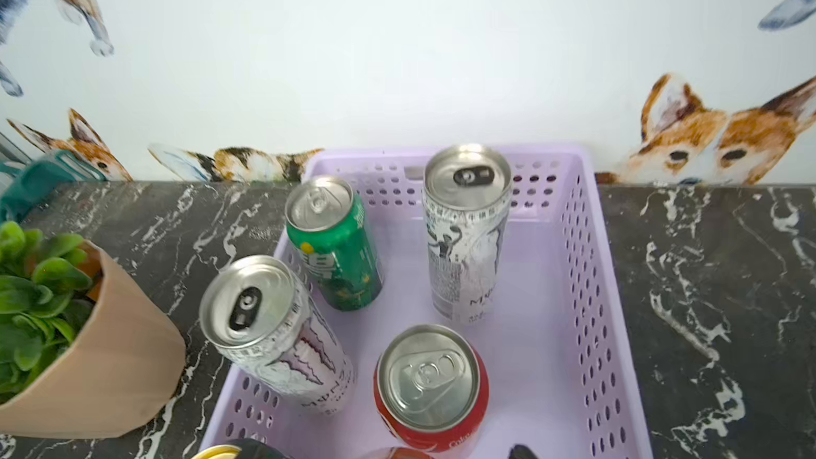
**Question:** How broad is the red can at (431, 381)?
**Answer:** 2.4in

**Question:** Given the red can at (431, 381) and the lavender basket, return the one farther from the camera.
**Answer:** the lavender basket

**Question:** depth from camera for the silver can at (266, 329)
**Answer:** 7.4in

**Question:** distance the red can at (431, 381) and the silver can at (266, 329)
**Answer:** 3.6in

